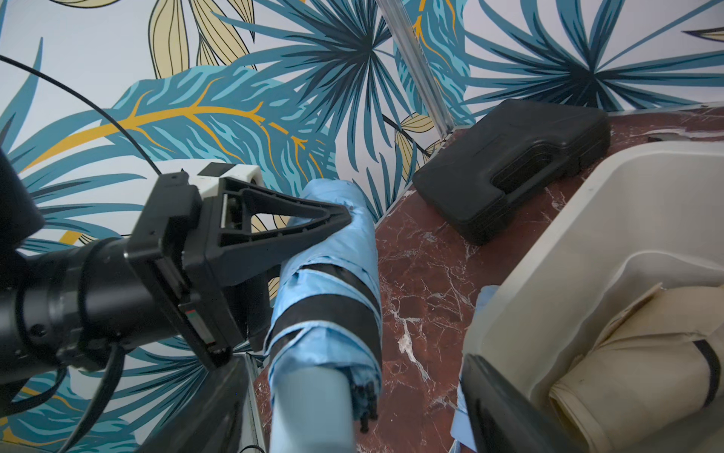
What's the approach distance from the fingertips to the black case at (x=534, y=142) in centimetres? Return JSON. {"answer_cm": 32.1}
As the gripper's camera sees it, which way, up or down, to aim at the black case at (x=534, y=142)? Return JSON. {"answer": "up"}
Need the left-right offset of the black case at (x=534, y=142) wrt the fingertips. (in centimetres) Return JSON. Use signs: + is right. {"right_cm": 25.8}
